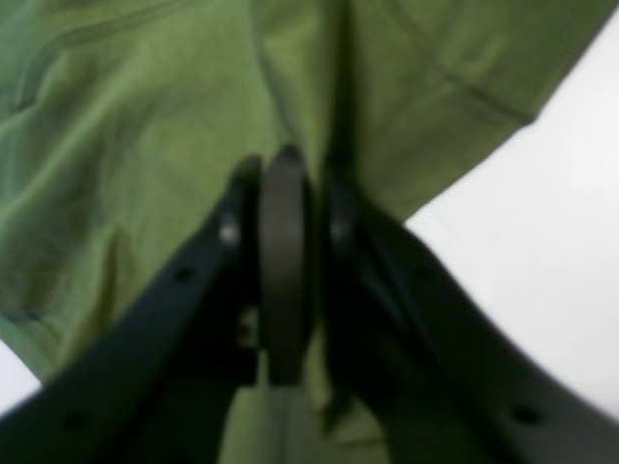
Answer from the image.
Which of pixel x=416, y=315 and pixel x=293, y=16 is at the front, depth-wise?
=> That's pixel x=416, y=315.
Report the depth value at pixel x=220, y=234.
=> Pixel x=220, y=234 sits about 0.093 m away.
Where along the depth axis is pixel x=68, y=114, counting from the camera?
=> Close to 0.177 m.
